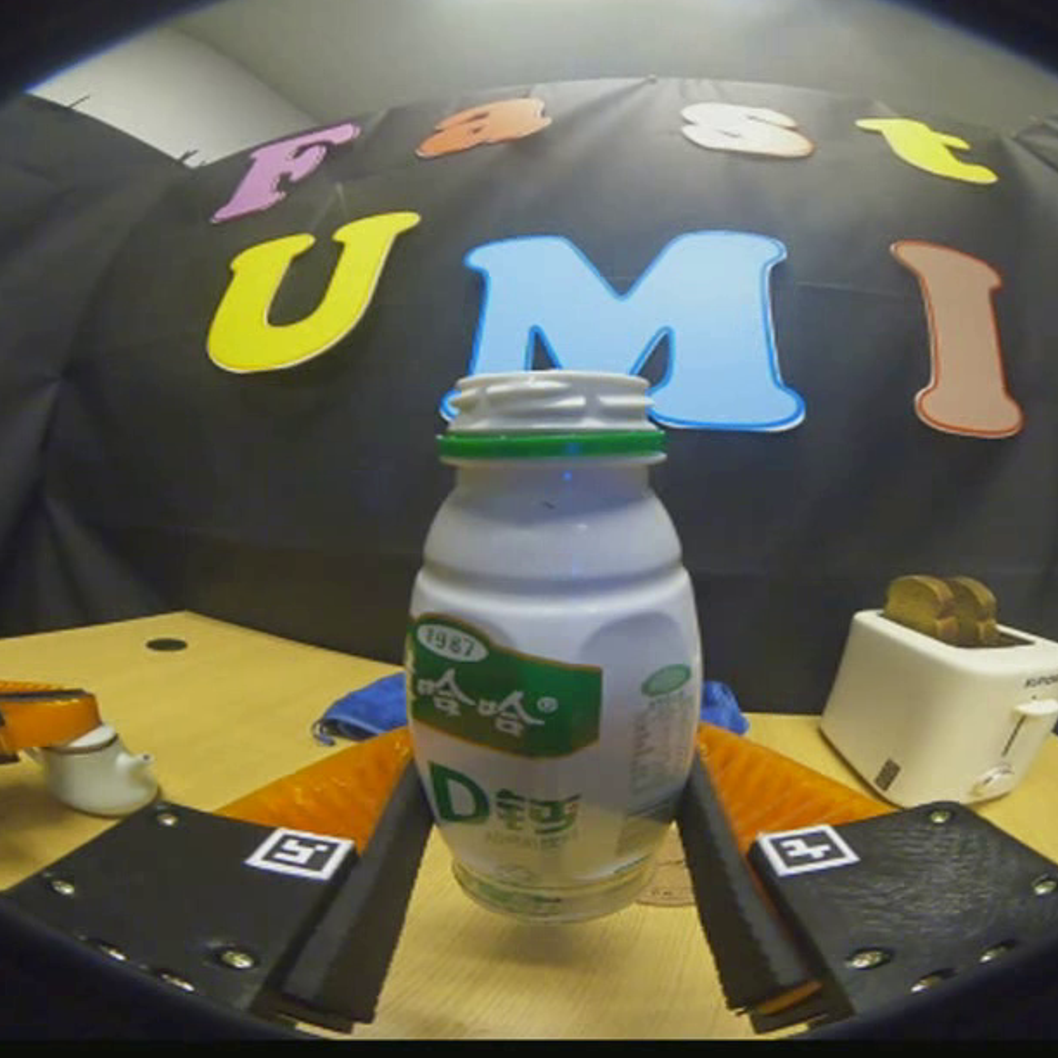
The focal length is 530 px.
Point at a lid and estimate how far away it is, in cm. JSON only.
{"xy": [543, 414], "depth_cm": 8.1}
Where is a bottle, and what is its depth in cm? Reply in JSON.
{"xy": [552, 647], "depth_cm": 8.1}
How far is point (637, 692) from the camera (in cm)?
8.5
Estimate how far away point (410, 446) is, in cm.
57.7
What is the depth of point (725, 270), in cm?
43.7
